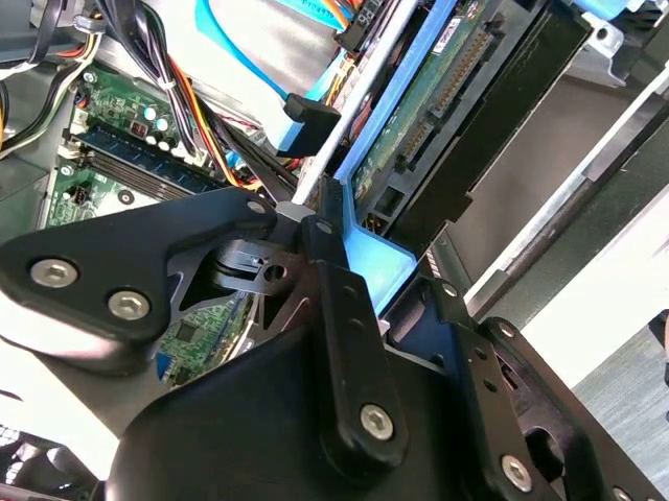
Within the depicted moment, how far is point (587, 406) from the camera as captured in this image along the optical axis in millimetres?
1721

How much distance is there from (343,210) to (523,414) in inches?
3.12

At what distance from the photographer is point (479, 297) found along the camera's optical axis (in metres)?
0.168

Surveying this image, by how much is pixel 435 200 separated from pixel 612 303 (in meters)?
0.336

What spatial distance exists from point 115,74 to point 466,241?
0.832 feet

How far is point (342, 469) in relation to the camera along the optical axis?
0.060 meters

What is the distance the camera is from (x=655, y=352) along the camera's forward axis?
156.8 centimetres

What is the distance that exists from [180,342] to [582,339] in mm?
388

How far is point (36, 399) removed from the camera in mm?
63

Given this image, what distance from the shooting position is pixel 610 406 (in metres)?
1.720

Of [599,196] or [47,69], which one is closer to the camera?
[599,196]

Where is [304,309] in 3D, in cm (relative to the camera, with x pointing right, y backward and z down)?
(-0.6, -9.1, 1.3)

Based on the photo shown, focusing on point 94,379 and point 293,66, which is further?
point 293,66

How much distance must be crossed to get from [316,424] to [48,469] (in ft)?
1.019

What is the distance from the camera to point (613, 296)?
37.7 cm

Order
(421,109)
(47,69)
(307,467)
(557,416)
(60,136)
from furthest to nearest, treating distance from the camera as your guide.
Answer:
(60,136), (47,69), (421,109), (557,416), (307,467)

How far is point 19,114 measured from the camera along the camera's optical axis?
28.7cm

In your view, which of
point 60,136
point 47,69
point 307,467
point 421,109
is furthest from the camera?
point 60,136

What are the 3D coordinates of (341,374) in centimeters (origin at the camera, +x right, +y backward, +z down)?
(0.1, -6.8, 2.1)

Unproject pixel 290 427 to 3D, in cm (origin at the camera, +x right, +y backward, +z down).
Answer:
(-0.7, -6.3, 2.8)

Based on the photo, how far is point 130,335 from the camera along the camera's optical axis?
6.2 centimetres

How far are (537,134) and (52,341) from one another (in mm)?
220

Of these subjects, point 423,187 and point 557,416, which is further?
point 423,187
